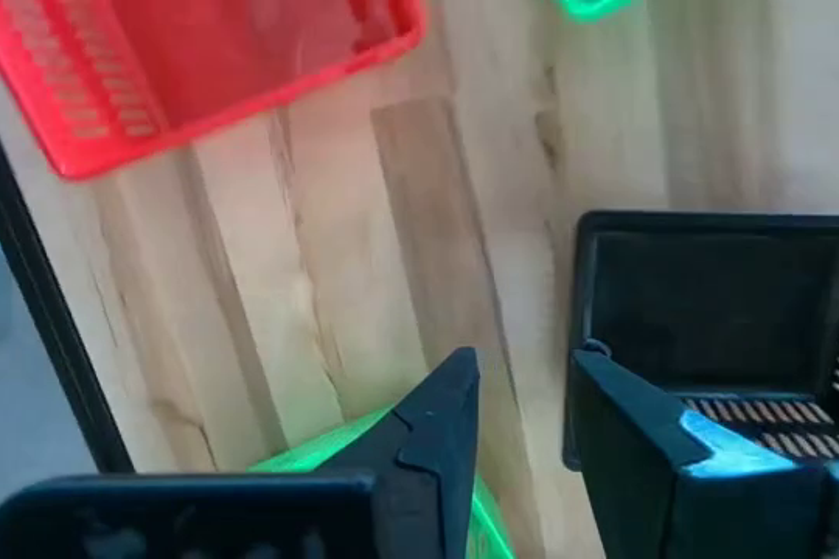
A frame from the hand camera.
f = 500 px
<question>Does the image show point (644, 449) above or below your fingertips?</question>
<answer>below</answer>
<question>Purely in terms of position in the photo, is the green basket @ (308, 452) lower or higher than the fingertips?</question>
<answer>lower</answer>
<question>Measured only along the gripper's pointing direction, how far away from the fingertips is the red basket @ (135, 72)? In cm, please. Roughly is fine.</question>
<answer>15</answer>
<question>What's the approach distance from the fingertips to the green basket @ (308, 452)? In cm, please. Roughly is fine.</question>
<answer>13</answer>
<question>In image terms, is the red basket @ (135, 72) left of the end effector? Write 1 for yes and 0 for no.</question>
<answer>1</answer>
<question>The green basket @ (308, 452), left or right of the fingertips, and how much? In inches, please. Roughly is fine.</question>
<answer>left 4</answer>
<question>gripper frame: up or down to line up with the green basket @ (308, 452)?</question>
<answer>down</answer>
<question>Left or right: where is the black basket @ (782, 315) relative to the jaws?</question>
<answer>right</answer>
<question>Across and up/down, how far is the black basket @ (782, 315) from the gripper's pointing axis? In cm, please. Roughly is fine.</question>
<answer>right 14 / down 5</answer>
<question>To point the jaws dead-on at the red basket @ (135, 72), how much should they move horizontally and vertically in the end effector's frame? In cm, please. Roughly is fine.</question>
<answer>left 17 / up 7</answer>
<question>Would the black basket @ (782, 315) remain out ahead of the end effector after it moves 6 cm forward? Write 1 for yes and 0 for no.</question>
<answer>1</answer>
